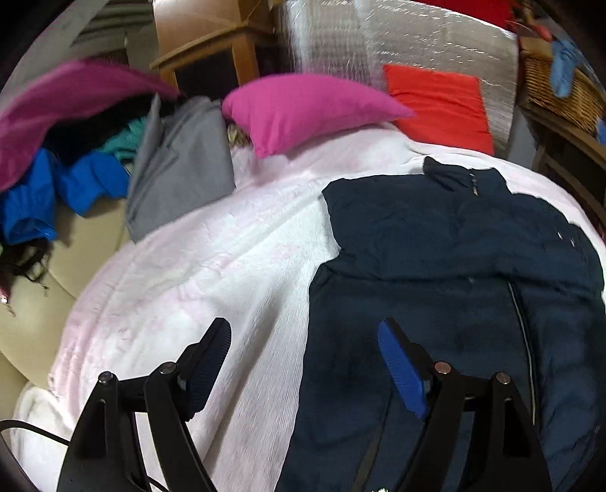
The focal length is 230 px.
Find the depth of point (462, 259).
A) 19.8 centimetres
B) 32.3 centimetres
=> A) 19.8 centimetres
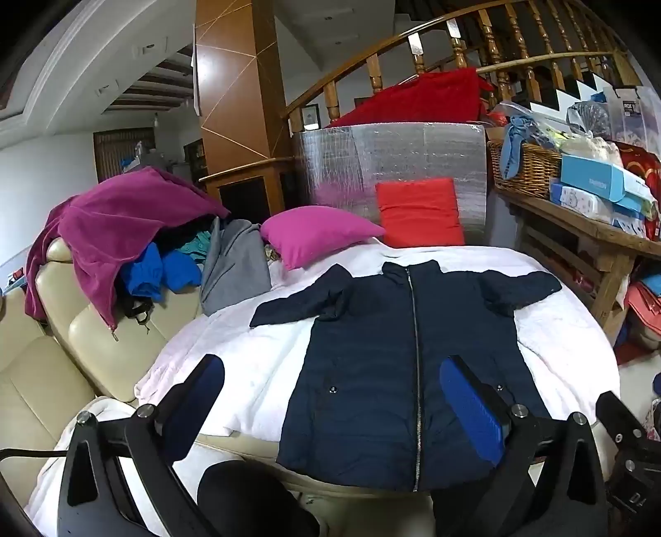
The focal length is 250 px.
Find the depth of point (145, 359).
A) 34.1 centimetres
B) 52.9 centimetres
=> B) 52.9 centimetres
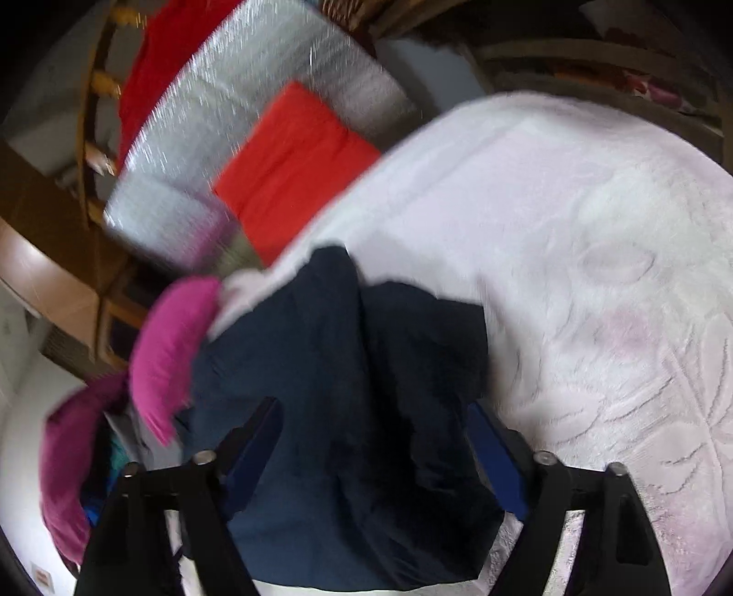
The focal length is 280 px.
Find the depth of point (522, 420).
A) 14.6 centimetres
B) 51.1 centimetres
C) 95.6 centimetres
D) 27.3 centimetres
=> A) 14.6 centimetres
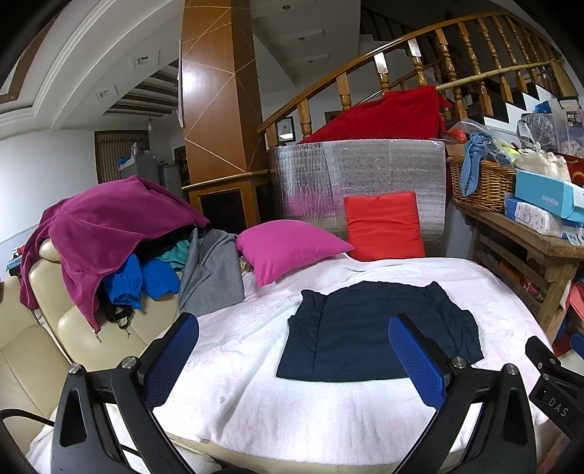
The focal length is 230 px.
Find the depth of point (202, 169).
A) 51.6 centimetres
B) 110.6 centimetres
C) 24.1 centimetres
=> B) 110.6 centimetres
